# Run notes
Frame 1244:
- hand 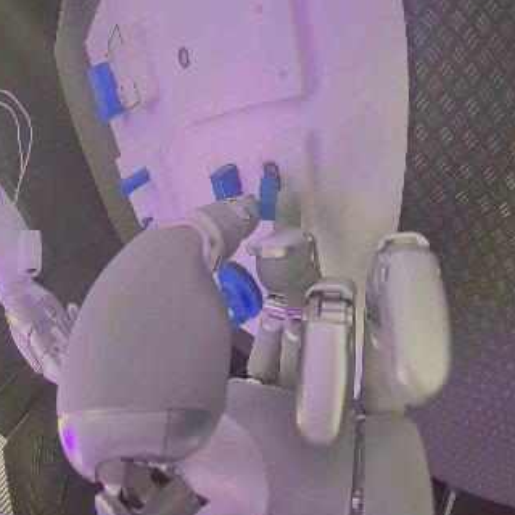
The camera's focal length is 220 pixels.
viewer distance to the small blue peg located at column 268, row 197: 13.1 centimeters
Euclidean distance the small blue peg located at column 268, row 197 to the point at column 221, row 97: 6.6 centimeters
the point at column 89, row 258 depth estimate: 107.1 centimeters
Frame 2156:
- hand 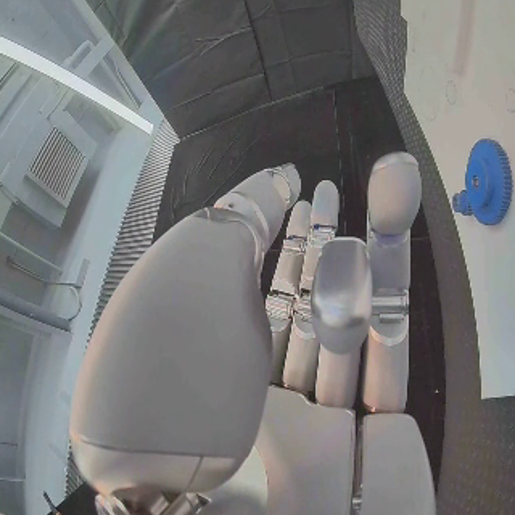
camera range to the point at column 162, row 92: 116.6 centimeters
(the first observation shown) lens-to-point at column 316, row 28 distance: 8.4 centimeters
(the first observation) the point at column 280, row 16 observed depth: 8.6 centimeters
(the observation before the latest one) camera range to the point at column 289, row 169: 13.2 centimeters
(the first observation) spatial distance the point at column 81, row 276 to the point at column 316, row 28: 144.9 centimeters
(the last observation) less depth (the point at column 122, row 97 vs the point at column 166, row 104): The point at column 166, row 104
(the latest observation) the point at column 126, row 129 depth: 188.3 centimeters
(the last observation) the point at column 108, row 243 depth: 145.5 centimeters
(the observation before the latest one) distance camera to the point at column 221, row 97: 13.3 centimeters
